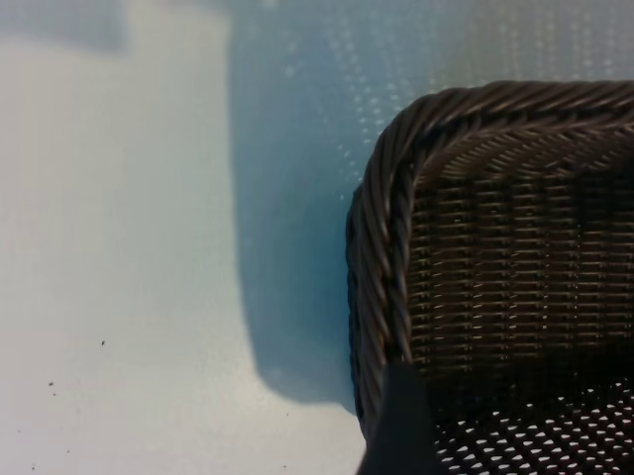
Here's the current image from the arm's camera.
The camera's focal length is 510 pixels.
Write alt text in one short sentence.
A dark brown woven basket sits on a white surface, casting a bluish shadow.
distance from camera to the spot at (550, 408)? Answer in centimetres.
Estimated at 27.7 centimetres.
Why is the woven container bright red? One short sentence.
The woven container is dark brown, not bright red.
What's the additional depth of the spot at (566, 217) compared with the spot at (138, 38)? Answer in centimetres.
That's about 6.3 centimetres.
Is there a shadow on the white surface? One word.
Yes
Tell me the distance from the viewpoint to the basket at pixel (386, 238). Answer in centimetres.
Approximately 15.9 centimetres.
